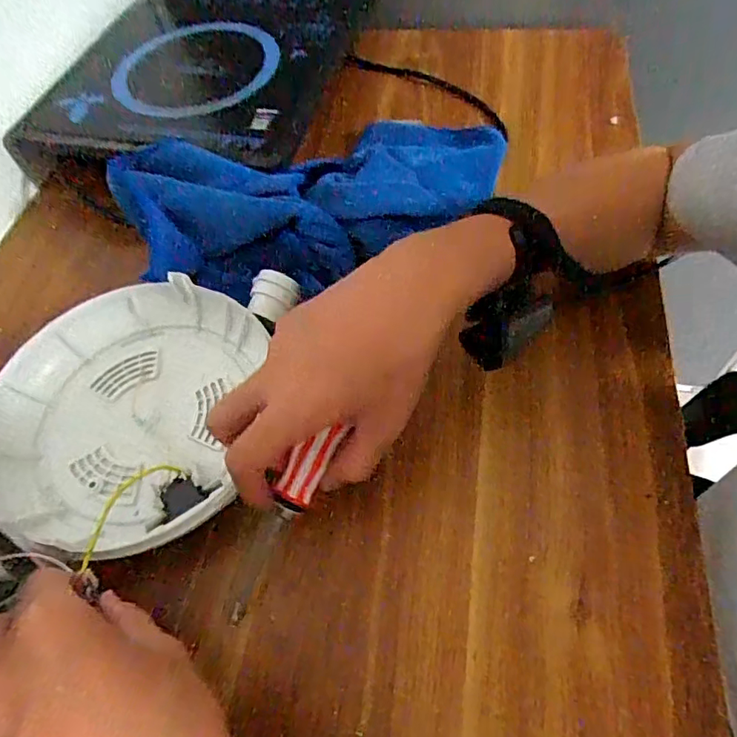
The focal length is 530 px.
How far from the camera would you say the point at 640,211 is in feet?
1.29

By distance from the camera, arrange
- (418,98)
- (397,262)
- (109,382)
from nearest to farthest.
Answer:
(397,262) < (109,382) < (418,98)

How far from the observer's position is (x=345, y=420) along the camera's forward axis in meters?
0.31

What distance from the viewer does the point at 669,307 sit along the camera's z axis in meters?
0.98

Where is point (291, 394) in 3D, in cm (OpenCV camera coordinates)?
(-4.4, 1.5, 30.6)

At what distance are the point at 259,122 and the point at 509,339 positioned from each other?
31.6cm

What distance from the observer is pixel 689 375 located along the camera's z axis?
1083mm

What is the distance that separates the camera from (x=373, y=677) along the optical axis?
0.29 meters

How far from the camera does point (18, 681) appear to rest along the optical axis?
179 mm

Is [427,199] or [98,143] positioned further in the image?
[98,143]

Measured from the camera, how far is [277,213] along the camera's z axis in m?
0.43

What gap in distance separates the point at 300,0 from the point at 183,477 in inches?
23.97

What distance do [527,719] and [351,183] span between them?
37.6cm

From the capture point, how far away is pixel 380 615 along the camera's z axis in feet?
1.01

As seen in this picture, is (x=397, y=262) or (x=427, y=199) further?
(x=427, y=199)

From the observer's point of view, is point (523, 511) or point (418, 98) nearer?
point (523, 511)

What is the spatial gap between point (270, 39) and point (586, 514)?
567 mm

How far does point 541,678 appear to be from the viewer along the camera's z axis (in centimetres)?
28.6

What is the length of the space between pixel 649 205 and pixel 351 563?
32.9cm

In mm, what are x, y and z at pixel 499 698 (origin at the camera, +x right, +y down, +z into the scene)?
(70, 177, 283)

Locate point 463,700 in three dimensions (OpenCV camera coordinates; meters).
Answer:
(0.051, 0.179, 0.284)

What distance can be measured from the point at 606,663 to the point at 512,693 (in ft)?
0.17

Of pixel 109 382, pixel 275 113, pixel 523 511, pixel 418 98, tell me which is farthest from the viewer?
pixel 418 98
